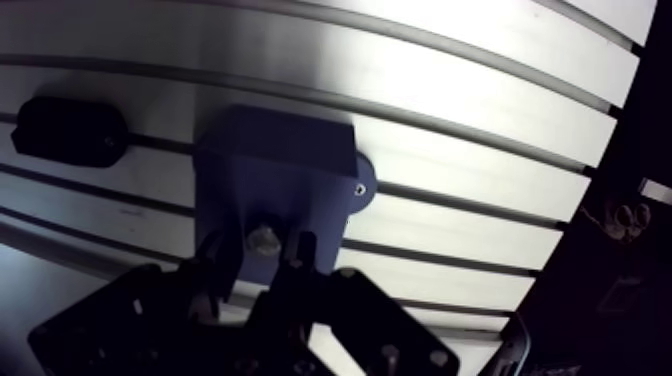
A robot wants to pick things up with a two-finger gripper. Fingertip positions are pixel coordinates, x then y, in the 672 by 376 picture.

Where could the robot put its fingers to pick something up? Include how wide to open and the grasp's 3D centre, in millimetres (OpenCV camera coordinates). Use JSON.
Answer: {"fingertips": [[68, 86], [73, 169]], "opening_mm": 66, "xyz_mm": [-189, -49, 226]}

